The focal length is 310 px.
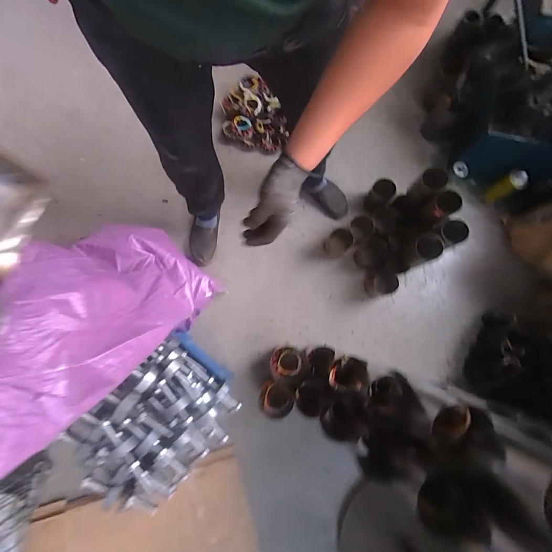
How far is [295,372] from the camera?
3.579 ft

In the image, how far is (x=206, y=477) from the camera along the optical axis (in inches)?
43.48

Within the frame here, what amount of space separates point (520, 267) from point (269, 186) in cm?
107.7

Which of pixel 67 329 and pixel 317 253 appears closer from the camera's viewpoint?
pixel 67 329

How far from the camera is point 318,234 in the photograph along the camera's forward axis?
1237 millimetres

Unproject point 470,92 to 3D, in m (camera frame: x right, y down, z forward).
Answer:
(0.781, -0.735, 1.227)

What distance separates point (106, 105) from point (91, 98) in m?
0.072

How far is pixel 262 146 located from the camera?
1291 millimetres

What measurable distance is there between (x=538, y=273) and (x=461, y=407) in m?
0.696

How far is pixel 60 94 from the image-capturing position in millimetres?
1312

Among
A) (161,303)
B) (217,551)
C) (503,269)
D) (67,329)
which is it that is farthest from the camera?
(503,269)

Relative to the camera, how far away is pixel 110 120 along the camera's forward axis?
4.355 ft

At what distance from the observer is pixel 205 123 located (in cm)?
75.5

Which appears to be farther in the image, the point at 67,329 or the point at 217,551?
the point at 217,551

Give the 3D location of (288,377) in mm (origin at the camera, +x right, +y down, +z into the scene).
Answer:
(44, 362, 1092)

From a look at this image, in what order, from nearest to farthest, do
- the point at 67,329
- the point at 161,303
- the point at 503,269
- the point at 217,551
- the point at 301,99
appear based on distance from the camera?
the point at 67,329, the point at 301,99, the point at 161,303, the point at 217,551, the point at 503,269

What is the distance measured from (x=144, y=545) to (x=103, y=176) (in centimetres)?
142.3

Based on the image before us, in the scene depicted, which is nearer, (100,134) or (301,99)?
(301,99)

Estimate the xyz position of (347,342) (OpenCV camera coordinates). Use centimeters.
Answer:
(27.6, 25.6, 118.2)

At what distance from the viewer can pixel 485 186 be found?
1.265m

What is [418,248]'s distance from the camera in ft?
3.443

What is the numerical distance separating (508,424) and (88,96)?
1783 mm

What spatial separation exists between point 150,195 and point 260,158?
49.4 centimetres
